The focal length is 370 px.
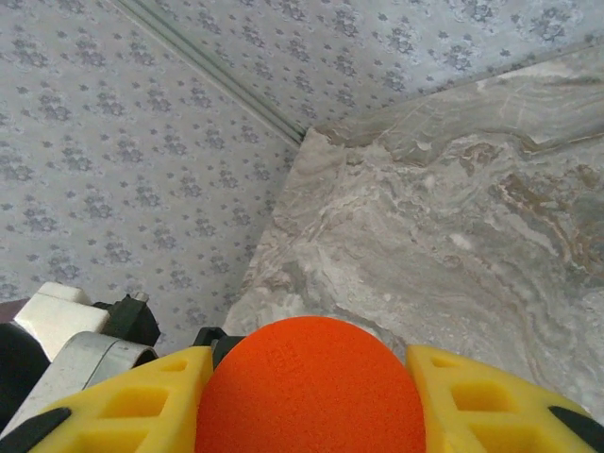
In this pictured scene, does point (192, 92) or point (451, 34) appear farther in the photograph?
point (192, 92)

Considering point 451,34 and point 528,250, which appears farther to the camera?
point 451,34

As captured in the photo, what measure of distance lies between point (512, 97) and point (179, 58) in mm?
601

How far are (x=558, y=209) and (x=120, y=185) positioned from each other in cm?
66.4

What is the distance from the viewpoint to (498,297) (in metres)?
0.374

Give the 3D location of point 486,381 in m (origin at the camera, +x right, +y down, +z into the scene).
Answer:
(0.036, 0.030, 0.072)

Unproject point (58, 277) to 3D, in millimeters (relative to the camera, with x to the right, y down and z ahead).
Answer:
(-408, 85, 610)

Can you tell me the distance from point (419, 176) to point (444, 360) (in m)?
0.478

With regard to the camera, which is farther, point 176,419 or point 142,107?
point 142,107

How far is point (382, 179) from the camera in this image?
0.584 m

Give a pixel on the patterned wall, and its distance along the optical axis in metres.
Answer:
[142, 113], 0.688 metres

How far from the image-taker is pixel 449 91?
22.27 inches

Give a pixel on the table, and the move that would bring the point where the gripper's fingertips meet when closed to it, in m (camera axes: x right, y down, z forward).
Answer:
(453, 245), offset (0.179, -0.013, 0.346)

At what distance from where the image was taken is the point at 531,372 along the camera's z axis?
325mm

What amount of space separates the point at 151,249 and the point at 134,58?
0.358 metres

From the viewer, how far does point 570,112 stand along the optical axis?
40.8cm

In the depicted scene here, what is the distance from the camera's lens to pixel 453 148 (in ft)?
1.667

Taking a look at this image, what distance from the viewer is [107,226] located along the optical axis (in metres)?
0.654

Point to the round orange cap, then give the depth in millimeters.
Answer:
[310, 386], 78 millimeters

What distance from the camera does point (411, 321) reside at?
0.434m
